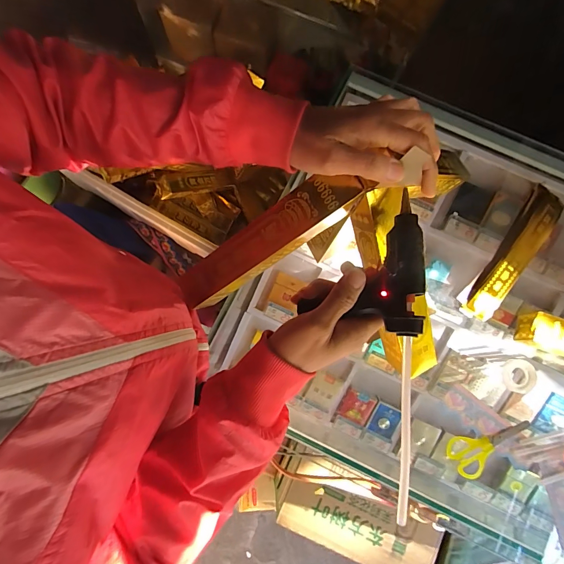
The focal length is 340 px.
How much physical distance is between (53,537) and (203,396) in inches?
5.36

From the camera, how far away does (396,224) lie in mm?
288

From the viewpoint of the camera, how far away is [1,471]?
0.162 m

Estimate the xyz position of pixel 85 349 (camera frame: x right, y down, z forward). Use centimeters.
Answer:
(-12.4, 4.2, 21.3)

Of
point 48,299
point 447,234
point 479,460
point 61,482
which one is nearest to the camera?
point 61,482

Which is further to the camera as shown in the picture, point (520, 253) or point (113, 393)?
point (520, 253)

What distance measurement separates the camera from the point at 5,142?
0.827 ft

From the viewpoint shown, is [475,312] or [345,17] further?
[345,17]

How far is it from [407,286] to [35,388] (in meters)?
0.258

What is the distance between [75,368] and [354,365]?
52.6 cm

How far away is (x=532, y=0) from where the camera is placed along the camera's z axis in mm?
1470

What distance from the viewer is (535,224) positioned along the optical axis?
0.516m

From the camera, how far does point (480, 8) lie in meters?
1.580

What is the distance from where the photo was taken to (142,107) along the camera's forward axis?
0.932 feet

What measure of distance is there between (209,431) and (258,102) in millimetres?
276

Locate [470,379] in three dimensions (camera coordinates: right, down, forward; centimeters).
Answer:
(34.4, 17.7, 61.7)

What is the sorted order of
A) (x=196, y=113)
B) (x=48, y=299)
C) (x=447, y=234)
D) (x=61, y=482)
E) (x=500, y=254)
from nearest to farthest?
1. (x=61, y=482)
2. (x=48, y=299)
3. (x=196, y=113)
4. (x=500, y=254)
5. (x=447, y=234)

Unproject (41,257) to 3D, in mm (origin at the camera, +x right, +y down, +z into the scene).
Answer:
(-145, -15, 204)

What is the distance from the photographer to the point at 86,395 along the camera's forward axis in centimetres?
20.3

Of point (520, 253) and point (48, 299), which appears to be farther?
point (520, 253)

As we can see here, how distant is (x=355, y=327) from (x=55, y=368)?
0.213 m

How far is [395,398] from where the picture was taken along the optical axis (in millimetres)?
634

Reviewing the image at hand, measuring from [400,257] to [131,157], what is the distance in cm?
26.6
